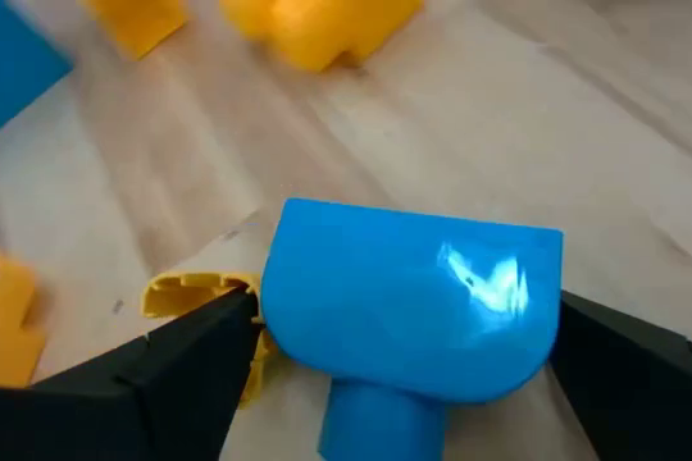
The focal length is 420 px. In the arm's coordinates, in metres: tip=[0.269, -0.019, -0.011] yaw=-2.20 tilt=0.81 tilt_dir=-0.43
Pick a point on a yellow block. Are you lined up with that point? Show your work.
Yellow block: at (315, 31)
Where the gripper would land, going straight down: (403, 303)
Offset right in the image ≈ -0.026 m
Offset up in the image ≈ 0.094 m
Image right, in the arm's axes = (cos(yaw), sin(yaw)) = (cos(-2.20), sin(-2.20)) = (-0.589, -0.808)
Image up, in the arm's axes = (-sin(yaw), cos(yaw)) = (0.808, -0.589)
Move = offset right × image right + offset up × image up = -0.026 × (-0.589, -0.808) + 0.094 × (0.808, -0.589) = (0.091, -0.034) m
Target = tip + move = (0.269, -0.019) + (0.091, -0.034) = (0.360, -0.053) m
Distance to move = √(0.091² + (-0.034)²) = 0.097 m
Lined up (within 0.02 m)? 0.097 ≥ 0.02, so no
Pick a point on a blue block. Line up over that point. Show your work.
Blue block: at (8, 64)
Where the gripper would land, going straight down: (403, 303)
Offset right in the image ≈ -0.161 m
Offset up in the image ≈ 0.106 m
Image right, in the arm's axes = (cos(yaw), sin(yaw)) = (cos(-2.20), sin(-2.20)) = (-0.589, -0.808)
Image up, in the arm's axes = (-sin(yaw), cos(yaw)) = (0.808, -0.589)
Move = offset right × image right + offset up × image up = -0.161 × (-0.589, -0.808) + 0.106 × (0.808, -0.589) = (0.180, 0.068) m
Target = tip + move = (0.269, -0.019) + (0.180, 0.068) = (0.449, 0.049) m
Distance to move = √(0.180² + 0.068²) = 0.192 m
Lined up to begin with (within 0.02 m)? 0.192 ≥ 0.02, so no
